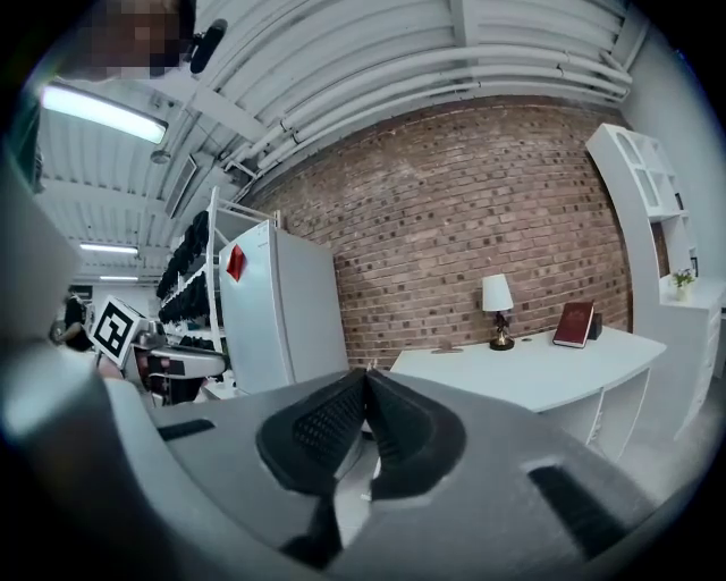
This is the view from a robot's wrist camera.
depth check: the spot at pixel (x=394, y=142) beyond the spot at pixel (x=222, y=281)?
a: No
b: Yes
b
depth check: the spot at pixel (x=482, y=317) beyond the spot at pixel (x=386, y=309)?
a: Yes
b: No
b
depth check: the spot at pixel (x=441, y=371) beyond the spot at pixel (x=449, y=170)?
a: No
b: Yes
a
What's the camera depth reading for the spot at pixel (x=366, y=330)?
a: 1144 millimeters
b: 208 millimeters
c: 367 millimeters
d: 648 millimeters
a
